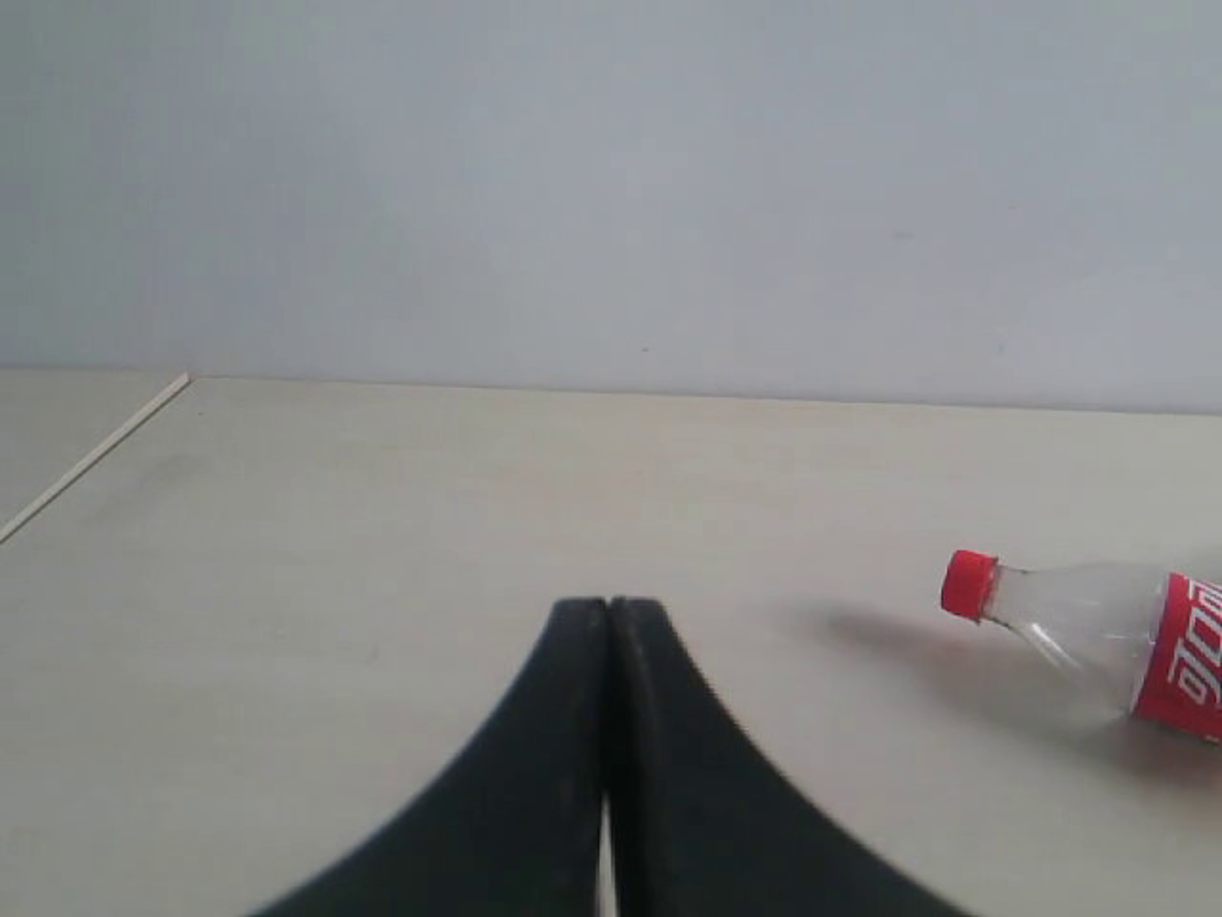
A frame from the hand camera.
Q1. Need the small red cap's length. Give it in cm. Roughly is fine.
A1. About 3 cm.

